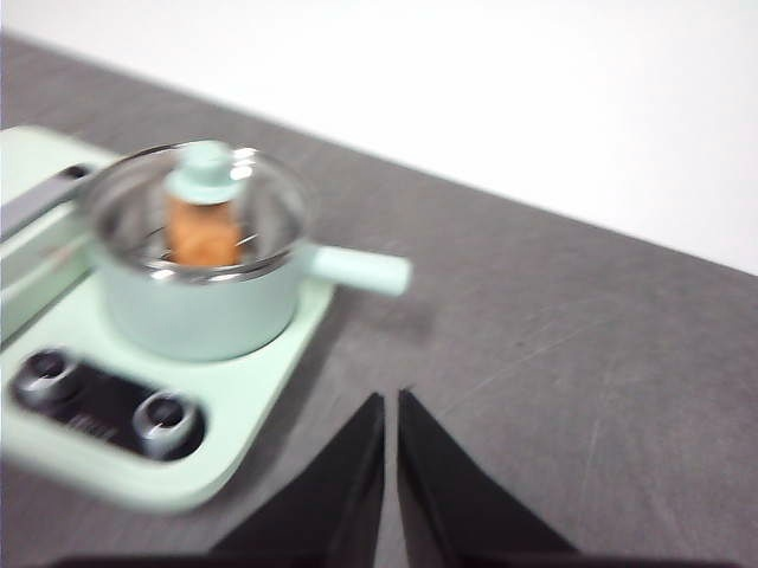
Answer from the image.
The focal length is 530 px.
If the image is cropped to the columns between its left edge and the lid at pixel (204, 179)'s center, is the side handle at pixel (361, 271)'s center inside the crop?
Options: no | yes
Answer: no
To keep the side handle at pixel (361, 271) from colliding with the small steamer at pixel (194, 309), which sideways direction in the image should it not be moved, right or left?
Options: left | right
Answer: left
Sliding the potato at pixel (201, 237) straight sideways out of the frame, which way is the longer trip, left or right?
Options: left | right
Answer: right
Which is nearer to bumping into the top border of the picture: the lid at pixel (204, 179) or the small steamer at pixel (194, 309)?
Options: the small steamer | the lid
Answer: the lid
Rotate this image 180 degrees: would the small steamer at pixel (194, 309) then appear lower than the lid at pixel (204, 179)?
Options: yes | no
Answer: no
